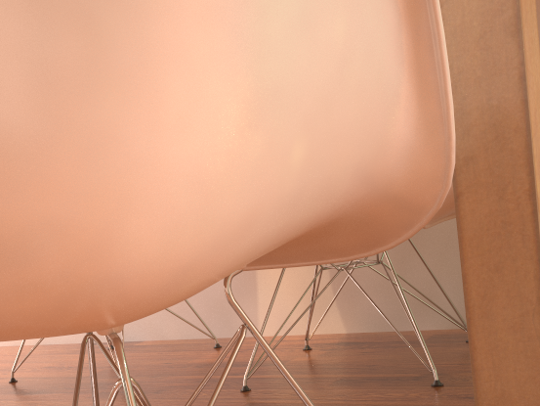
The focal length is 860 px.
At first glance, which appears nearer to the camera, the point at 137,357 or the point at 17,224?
the point at 17,224

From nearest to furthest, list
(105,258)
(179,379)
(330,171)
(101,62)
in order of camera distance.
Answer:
(101,62)
(105,258)
(330,171)
(179,379)

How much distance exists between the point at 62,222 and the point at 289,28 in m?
0.21

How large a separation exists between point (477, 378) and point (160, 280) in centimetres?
40

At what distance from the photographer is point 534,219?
834 millimetres

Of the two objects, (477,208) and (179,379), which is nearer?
(477,208)

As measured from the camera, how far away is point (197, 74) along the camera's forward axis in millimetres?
573

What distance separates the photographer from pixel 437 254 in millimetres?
2653

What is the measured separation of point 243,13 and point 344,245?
39 centimetres

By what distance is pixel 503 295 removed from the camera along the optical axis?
850 millimetres

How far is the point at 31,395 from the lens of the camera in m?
2.43

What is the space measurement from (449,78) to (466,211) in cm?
14

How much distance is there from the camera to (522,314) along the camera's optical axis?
843mm

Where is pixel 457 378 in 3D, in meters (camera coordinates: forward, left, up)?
(2.03, -0.44, -0.41)

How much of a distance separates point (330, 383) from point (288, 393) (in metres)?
0.12

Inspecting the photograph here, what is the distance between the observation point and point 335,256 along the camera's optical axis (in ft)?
3.15

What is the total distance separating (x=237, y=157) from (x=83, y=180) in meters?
0.12

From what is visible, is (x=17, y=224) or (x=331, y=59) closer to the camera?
(x=17, y=224)

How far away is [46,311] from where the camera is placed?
0.59 meters

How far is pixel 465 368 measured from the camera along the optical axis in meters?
2.12

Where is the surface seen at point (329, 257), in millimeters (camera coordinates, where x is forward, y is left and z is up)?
(967, -66, -61)

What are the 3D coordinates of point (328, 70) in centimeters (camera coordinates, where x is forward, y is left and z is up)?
(69, -4, 10)

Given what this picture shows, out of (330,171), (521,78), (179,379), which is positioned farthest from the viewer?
(179,379)
